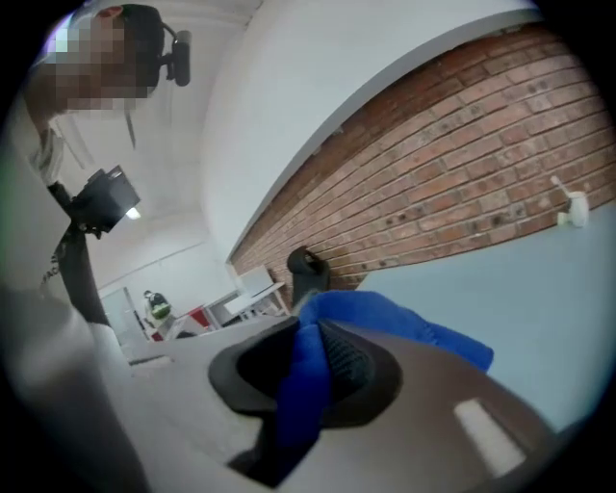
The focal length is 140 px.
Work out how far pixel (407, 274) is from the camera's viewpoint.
roughly 51.0 centimetres
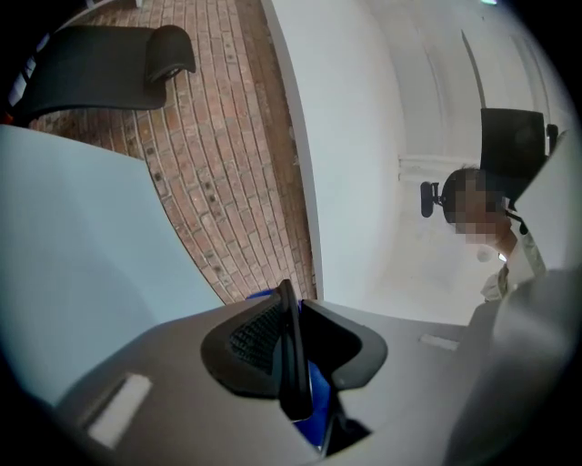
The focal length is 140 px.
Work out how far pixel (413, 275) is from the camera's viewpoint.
roughly 155.1 centimetres
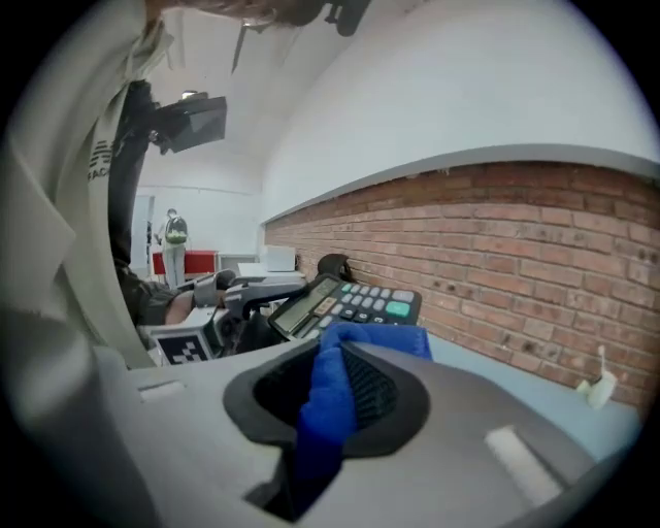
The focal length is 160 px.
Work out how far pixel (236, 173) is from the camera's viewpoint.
roughly 308.2 centimetres
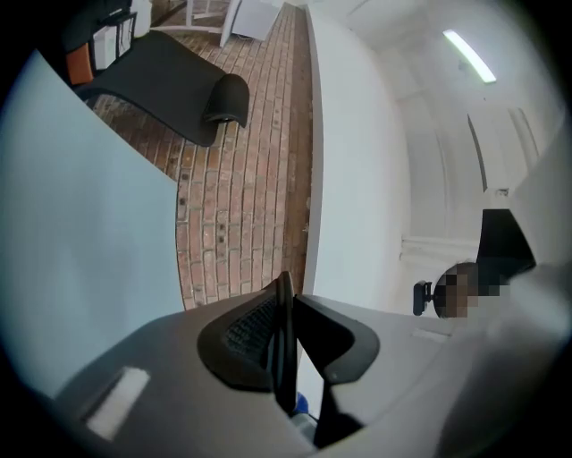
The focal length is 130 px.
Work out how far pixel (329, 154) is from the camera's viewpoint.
roughly 67.1 centimetres
